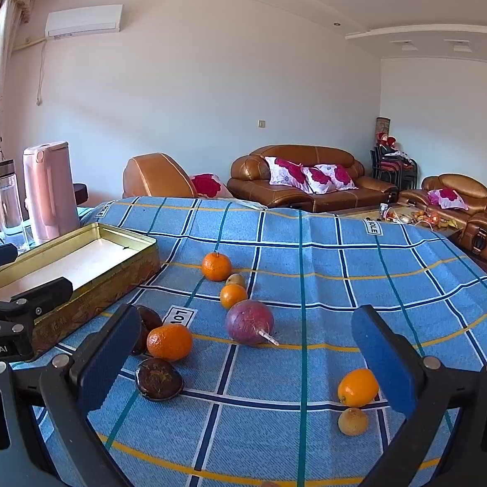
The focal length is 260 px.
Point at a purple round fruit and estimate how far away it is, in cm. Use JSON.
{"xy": [250, 320], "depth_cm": 25.2}
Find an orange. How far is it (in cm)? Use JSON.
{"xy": [171, 341], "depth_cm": 22.3}
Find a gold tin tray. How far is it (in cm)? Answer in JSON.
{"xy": [107, 260], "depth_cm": 40.7}
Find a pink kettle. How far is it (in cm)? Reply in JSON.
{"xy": [49, 184], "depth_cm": 40.1}
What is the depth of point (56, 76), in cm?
161.5
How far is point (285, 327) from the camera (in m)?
0.29
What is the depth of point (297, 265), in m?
0.43
